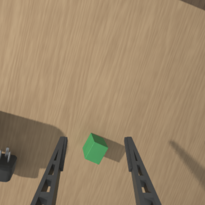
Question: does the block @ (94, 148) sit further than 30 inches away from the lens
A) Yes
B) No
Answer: B

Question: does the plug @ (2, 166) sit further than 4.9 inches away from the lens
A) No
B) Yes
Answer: B

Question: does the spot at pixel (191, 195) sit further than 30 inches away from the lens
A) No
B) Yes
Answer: A

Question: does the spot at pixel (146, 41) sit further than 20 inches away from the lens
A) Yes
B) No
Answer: B

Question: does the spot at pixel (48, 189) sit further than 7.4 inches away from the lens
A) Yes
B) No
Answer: A

